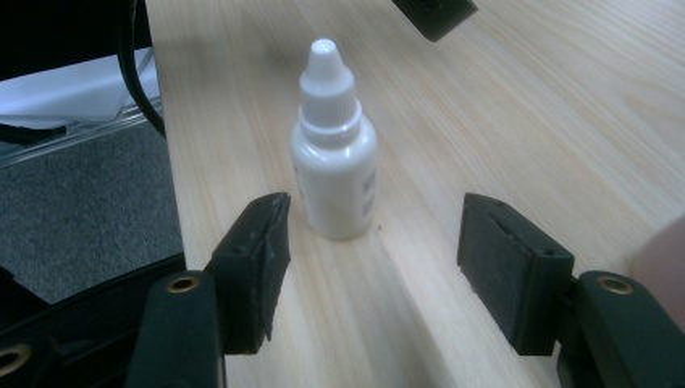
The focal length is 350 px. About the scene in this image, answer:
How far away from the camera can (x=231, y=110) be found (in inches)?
8.10

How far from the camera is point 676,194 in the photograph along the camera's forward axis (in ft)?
0.520

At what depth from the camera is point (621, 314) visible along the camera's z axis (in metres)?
0.058

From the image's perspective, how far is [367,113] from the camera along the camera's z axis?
0.198 m

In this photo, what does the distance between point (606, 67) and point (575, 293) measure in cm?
20.4

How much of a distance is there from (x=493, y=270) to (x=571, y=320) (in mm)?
20

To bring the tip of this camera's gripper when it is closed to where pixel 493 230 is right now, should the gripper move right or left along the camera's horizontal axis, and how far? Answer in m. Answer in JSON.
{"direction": "right", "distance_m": 0.027}

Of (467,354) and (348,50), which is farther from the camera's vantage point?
(348,50)

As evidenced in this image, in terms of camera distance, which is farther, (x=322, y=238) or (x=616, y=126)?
(x=616, y=126)

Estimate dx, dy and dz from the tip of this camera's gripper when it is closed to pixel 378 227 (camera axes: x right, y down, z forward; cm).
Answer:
(0.8, 0.8, 4.6)

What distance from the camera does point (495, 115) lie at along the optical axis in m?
0.192

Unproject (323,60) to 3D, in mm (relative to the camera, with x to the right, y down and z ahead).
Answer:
(-5, -36, 94)

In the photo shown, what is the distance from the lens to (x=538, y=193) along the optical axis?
0.163 meters

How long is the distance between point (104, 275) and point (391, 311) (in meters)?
0.884

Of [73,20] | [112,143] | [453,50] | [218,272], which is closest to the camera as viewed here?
[218,272]

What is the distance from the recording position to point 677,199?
15.7cm

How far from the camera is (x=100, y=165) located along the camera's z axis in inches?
38.60

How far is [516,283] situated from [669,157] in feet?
0.524

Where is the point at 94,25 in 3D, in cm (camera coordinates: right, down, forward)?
(-64.0, -43.7, 90.1)

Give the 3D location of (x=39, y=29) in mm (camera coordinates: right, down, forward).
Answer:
(-723, -392, 835)

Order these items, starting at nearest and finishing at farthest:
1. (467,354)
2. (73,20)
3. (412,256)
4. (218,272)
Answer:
1. (218,272)
2. (467,354)
3. (412,256)
4. (73,20)

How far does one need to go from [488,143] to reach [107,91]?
4.214 ft

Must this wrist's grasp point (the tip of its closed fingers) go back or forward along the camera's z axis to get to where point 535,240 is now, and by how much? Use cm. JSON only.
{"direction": "back", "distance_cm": 3.8}

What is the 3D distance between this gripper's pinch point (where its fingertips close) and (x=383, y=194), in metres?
0.057

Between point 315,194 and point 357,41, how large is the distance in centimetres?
15.1

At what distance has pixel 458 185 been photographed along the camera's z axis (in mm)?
168

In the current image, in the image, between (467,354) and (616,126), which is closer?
(467,354)
